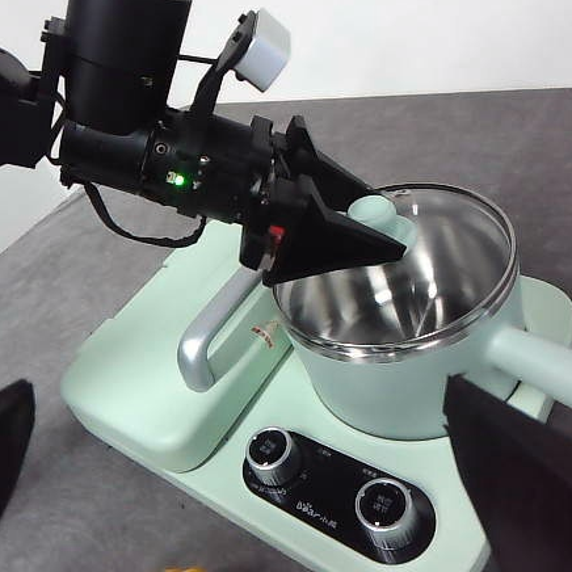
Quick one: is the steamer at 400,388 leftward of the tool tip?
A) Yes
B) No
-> B)
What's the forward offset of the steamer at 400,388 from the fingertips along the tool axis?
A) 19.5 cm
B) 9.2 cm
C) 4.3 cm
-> A)
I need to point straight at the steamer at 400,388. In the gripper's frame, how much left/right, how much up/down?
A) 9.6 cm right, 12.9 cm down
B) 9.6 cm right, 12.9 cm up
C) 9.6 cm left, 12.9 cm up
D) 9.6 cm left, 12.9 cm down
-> A)
